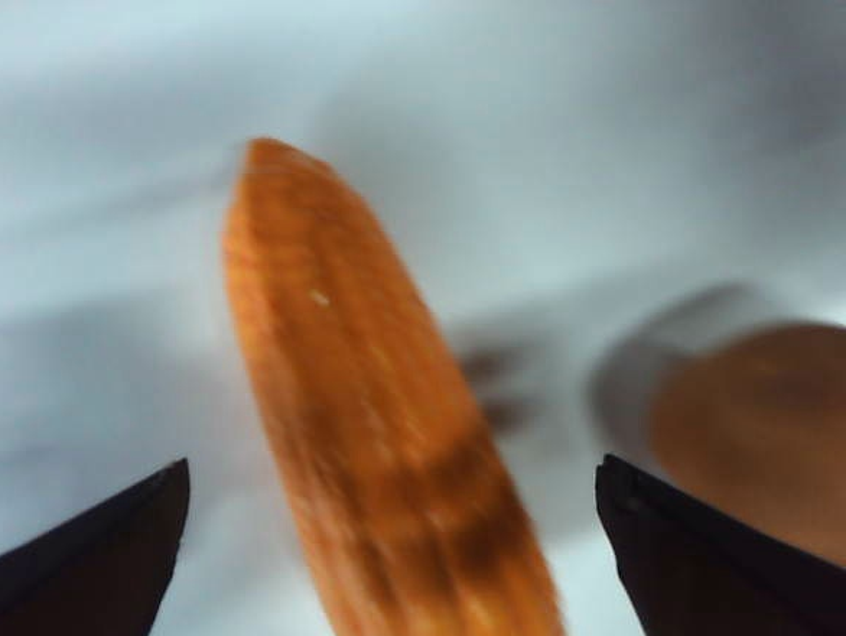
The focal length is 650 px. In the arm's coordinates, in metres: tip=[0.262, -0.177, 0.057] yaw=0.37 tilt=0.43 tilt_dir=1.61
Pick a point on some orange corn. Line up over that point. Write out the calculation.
Orange corn: at (430, 571)
Spot straight below the gripper: (394, 480)
Gap right in the picture ≈ 0.005 m
Gap up in the picture ≈ -0.015 m
Picture right, in the arm's axes = (cos(yaw), sin(yaw)) = (cos(0.37), sin(0.37)) = (0.932, 0.362)
Picture up, in the arm's axes = (-sin(yaw), cos(yaw)) = (-0.362, 0.932)
Move = gap right × picture right + gap up × picture up = 0.005 × (0.932, 0.362) + (-0.015) × (-0.362, 0.932) = (0.010, -0.012) m
Target = tip + move = (0.262, -0.177) + (0.010, -0.012) = (0.272, -0.189) m
Distance to move = √(0.010² + (-0.012)²) = 0.016 m
Already lined up (within 0.02 m)? 0.016 < 0.02, so yes
